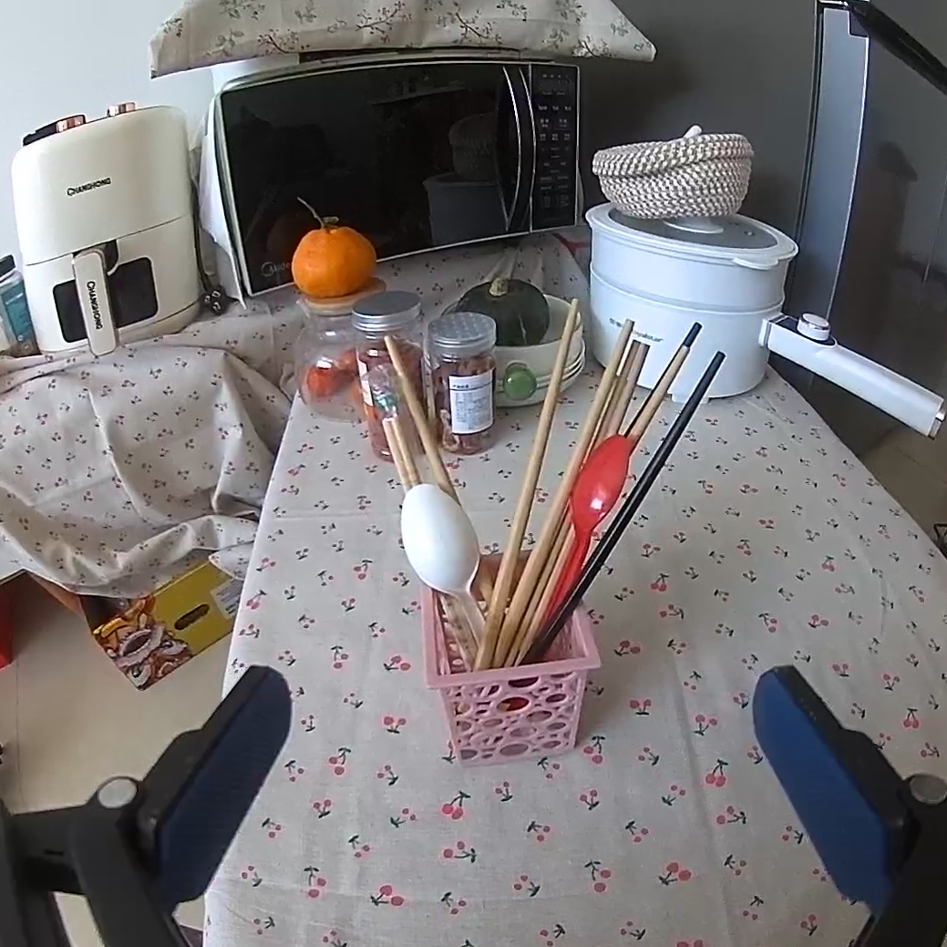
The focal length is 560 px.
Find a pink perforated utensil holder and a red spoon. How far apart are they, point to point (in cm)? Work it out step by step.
Pink perforated utensil holder: pixel (510, 713), depth ≈ 26.2 cm
Red spoon: pixel (597, 490), depth ≈ 24.4 cm
Offset across the image ≈ 11.4 cm
Depth offset = 26.2 - 24.4 = 1.8 cm
Straight-line distance = sqrt(offset across the image^2 + depth offset^2) = sqrt(11.4^2 + 1.8^2) = 11.5 cm
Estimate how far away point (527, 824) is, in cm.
27.0
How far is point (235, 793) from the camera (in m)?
0.079
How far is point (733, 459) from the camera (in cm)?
51.4
